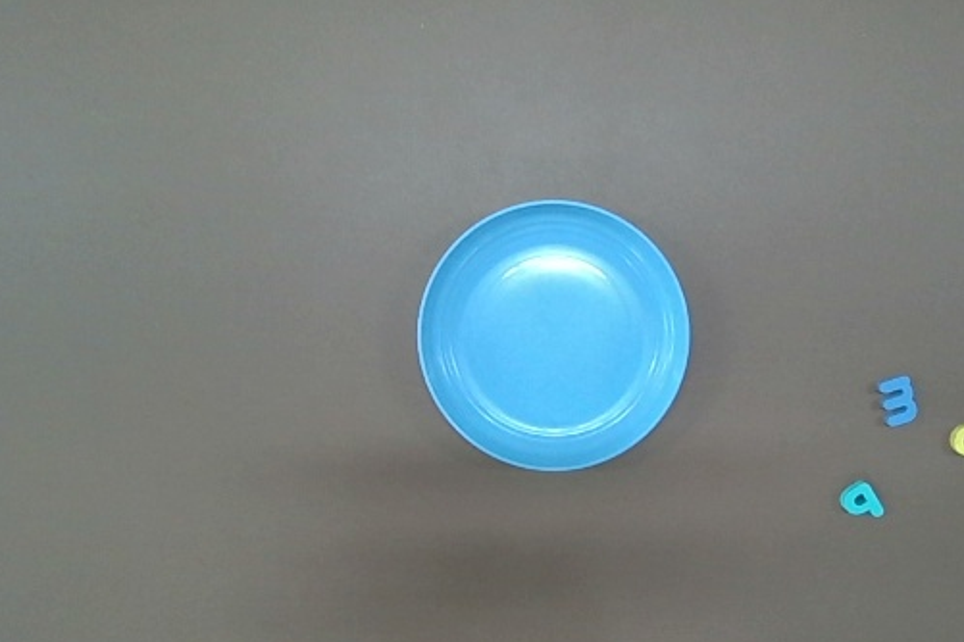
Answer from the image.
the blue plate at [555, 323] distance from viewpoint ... 560 millimeters
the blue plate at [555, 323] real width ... 196 millimeters
